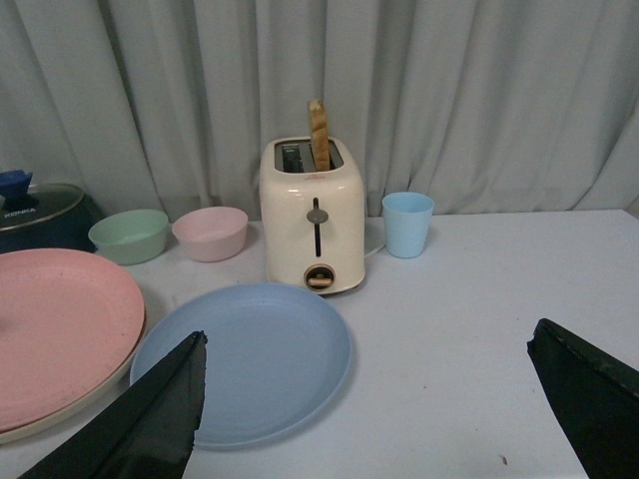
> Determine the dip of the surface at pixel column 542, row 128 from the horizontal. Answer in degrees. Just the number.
88
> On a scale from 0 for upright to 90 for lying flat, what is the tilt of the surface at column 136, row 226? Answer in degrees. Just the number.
32
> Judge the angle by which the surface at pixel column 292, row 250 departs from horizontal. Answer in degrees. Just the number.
87
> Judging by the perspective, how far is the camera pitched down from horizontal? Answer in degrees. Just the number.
30
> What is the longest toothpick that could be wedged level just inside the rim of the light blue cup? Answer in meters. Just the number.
0.077
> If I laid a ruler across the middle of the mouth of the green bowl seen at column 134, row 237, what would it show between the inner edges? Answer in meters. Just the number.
0.105
